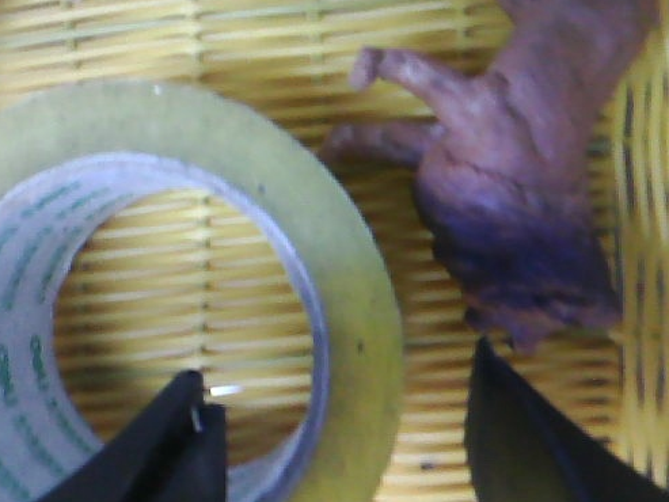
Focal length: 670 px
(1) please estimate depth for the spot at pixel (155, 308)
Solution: Depth: 18.4 cm.
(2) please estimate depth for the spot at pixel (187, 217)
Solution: Depth: 18.3 cm.
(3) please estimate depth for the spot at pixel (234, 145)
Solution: Depth: 13.1 cm.
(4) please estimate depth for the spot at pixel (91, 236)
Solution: Depth: 18.4 cm.
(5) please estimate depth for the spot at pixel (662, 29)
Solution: Depth: 15.4 cm.
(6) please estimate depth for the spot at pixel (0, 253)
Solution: Depth: 14.5 cm.
